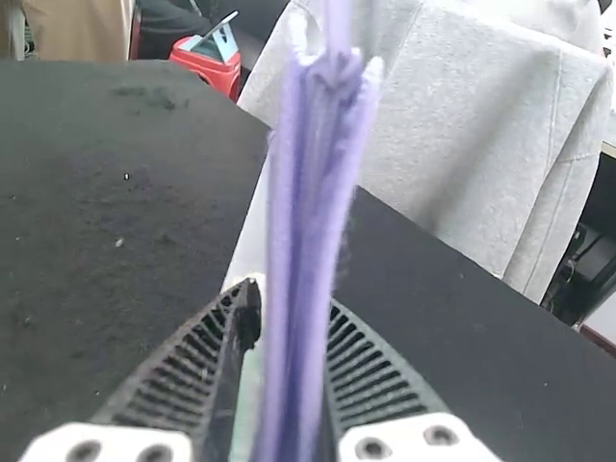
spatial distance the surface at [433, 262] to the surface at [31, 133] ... 42.0 cm
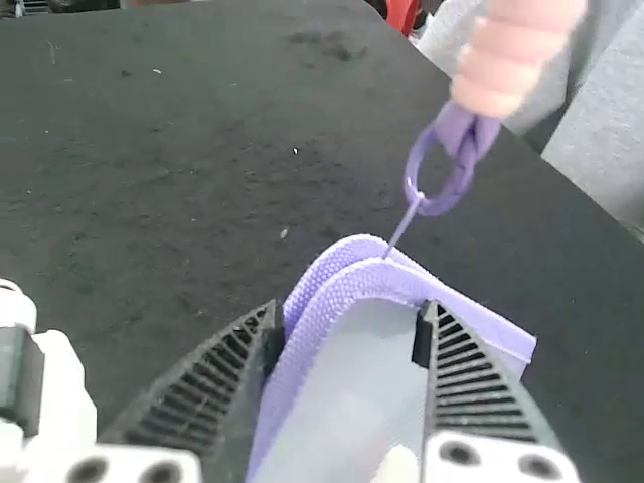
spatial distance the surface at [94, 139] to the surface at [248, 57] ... 20.4 cm
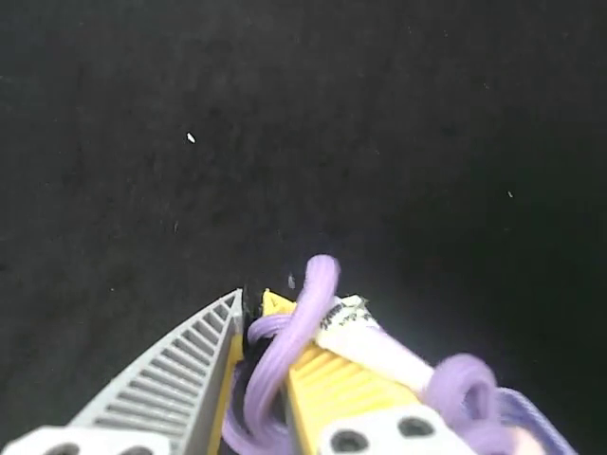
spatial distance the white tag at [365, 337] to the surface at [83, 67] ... 25.8 cm
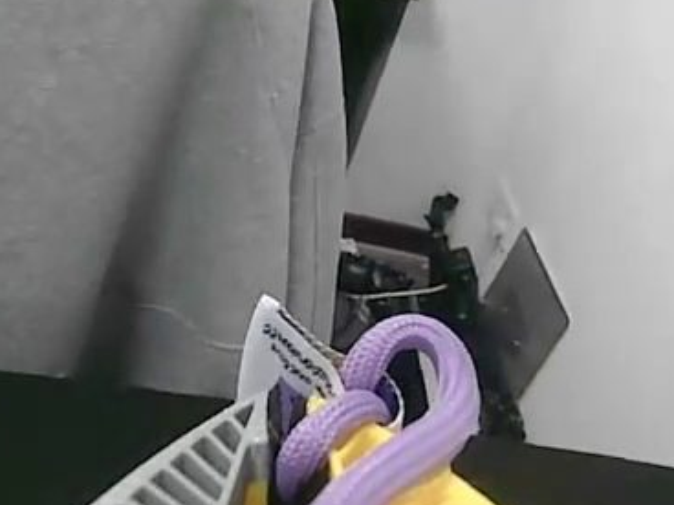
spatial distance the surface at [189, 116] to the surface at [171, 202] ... 6.8 cm
